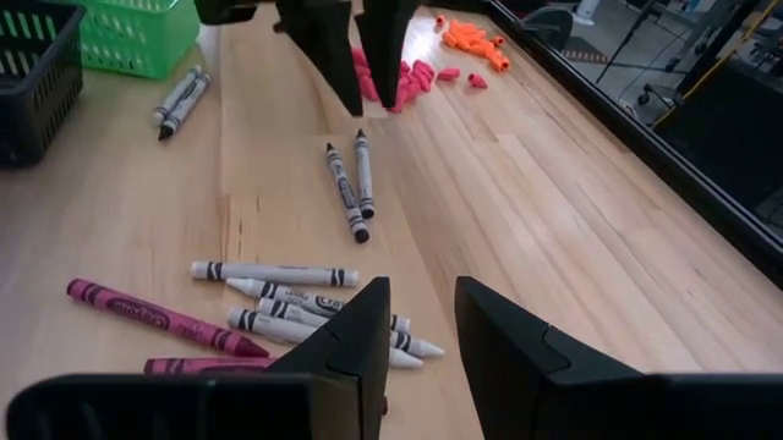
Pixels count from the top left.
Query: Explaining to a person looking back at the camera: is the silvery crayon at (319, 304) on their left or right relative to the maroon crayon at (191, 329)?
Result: left
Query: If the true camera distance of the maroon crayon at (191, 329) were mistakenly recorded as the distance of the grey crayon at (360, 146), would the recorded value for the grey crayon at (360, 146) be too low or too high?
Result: too low
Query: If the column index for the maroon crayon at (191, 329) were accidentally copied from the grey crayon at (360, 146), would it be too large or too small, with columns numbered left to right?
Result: too large
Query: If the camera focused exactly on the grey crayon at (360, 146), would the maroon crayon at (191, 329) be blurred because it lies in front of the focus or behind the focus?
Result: in front of the focus
